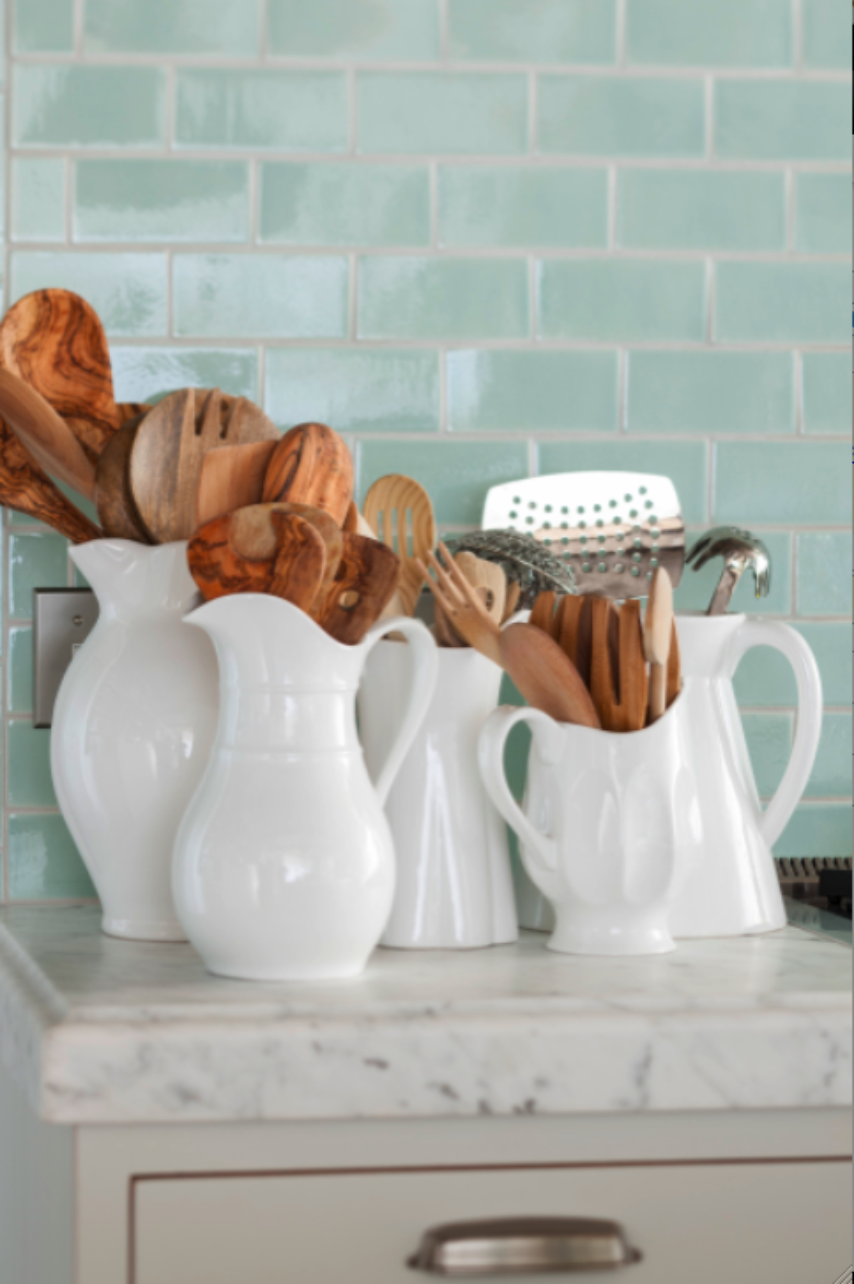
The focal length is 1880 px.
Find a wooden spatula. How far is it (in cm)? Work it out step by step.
Position in the image: (184, 455)
Opposite edges: (140, 517), (225, 400)
Size in the image = sqrt((225 - 140)^2 + (517 - 400)^2) = 145 px
Actual size: about 11.0 cm
Depth = focal length * actual size / size in the image = 1880 * 11.0 / 145 = 142.6 cm
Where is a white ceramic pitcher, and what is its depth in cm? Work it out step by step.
Position in the image: (133, 731)
Opposite edges: (129, 936), (140, 547)
Size in the image = sqrt((140 - 129)^2 + (936 - 547)^2) = 389 px
Actual size: about 29.8 cm
Depth = focal length * actual size / size in the image = 1880 * 29.8 / 389 = 144.0 cm
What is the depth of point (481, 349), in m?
1.66
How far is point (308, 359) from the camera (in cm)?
164.6
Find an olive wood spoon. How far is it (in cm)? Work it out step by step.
Position in the image: (545, 674)
Opposite edges: (504, 628), (594, 727)
Size in the image = sqrt((594 - 504)^2 + (727 - 628)^2) = 134 px
Actual size: about 9.8 cm
Depth = focal length * actual size / size in the image = 1880 * 9.8 / 134 = 137.5 cm
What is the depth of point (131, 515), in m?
1.45
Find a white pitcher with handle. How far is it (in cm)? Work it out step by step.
Position in the image: (292, 798)
Opposite edges: (278, 978), (303, 614)
Size in the image = sqrt((303 - 278)^2 + (978 - 614)^2) = 365 px
Actual size: about 25.2 cm
Depth = focal length * actual size / size in the image = 1880 * 25.2 / 365 = 129.8 cm
